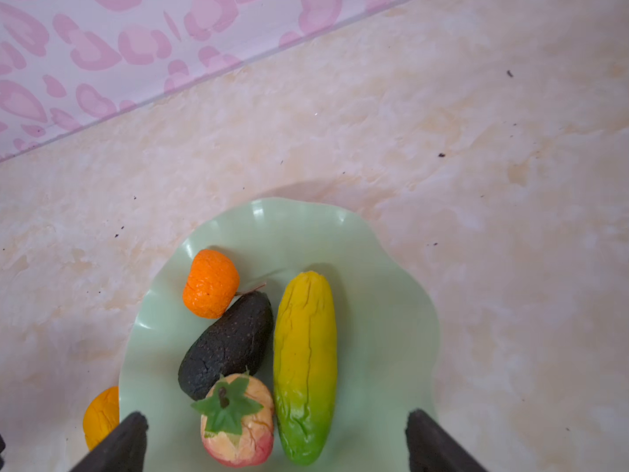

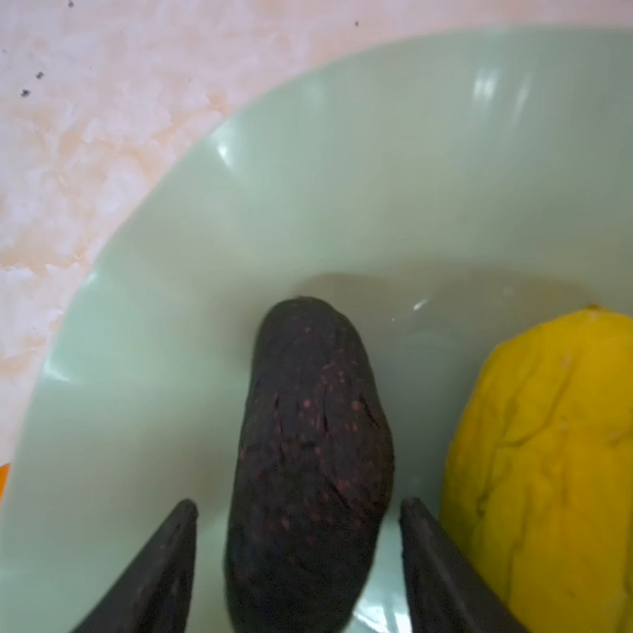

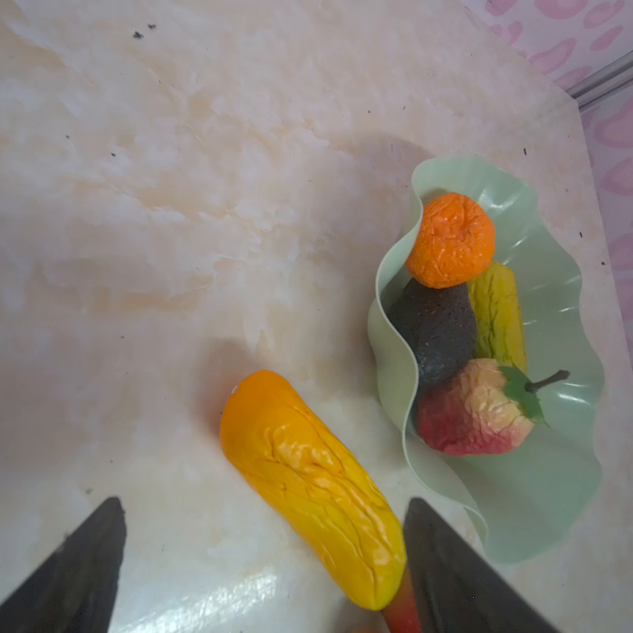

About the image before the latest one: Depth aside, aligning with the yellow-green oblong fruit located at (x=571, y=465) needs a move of 62 mm to the right and 25 mm up.
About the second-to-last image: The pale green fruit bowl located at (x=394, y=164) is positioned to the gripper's right.
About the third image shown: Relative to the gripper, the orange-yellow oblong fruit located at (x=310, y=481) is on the right.
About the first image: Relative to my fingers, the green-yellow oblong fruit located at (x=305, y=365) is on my right.
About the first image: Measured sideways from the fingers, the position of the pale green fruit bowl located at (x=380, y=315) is 76 mm to the right.
